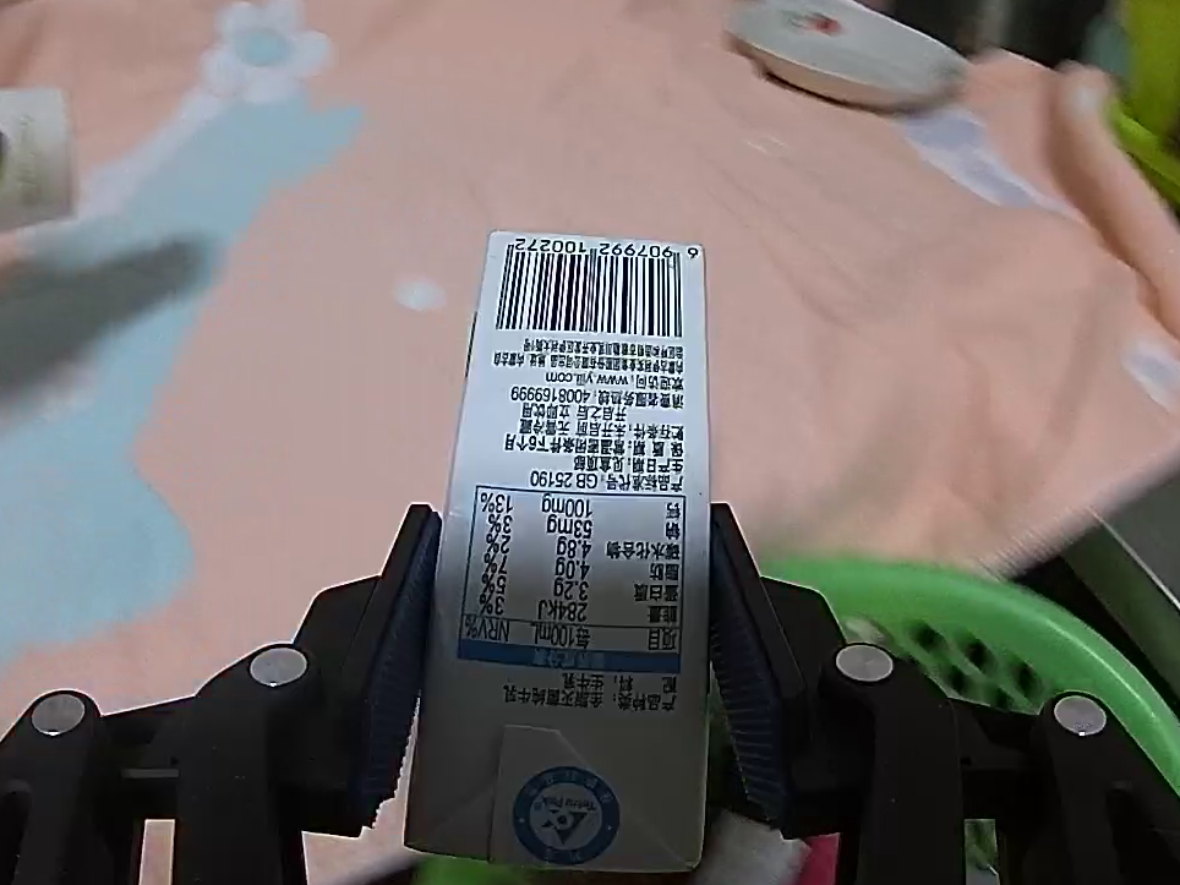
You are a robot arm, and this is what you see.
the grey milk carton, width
I'd say 39 mm.
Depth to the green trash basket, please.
About 235 mm.
